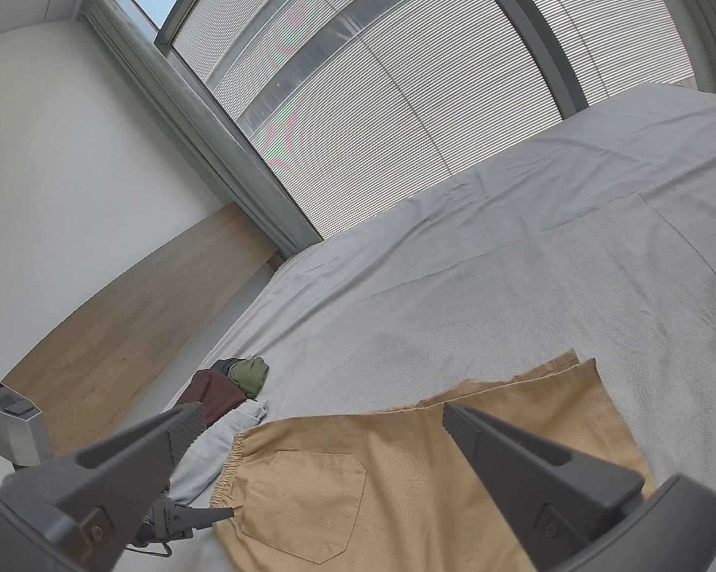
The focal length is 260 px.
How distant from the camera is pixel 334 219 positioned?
1376 millimetres

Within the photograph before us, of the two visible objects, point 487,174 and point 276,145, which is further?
point 276,145

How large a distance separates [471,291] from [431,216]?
0.390 m

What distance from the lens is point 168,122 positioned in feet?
3.426

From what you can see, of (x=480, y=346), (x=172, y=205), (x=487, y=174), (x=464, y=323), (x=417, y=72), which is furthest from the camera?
(x=172, y=205)

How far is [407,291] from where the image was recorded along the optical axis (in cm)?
50.4

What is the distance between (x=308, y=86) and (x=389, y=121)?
418mm

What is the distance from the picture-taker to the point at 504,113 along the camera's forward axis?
34.10 inches

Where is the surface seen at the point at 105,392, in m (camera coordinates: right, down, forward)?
(-0.847, 0.381, 0.587)

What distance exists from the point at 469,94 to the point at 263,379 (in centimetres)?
124.1

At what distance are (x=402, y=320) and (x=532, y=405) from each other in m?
0.271

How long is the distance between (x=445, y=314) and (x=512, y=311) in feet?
0.331

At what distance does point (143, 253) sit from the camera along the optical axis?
2.964 ft

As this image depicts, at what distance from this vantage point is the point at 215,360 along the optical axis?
0.805 meters

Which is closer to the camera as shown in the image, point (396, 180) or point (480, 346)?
point (480, 346)

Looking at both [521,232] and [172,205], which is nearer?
[521,232]

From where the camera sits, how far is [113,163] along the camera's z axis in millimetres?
846

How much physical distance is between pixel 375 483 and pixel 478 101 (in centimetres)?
124.1

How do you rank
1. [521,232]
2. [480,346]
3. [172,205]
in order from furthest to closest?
[172,205] > [521,232] > [480,346]

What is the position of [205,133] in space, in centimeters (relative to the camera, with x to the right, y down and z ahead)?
(-76.8, -79.3, 105.3)

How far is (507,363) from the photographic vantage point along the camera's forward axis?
266mm

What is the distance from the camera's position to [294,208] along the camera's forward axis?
4.301 ft

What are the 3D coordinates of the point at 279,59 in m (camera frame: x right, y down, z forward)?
(-0.342, -1.093, 0.935)
